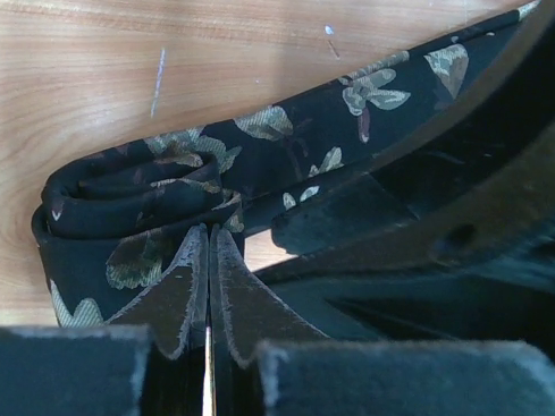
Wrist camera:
Is the fabric seen at x=227, y=171 at a distance of less than 53 millimetres from the tips of the gripper fingers? Answer yes or no.
Answer:
yes
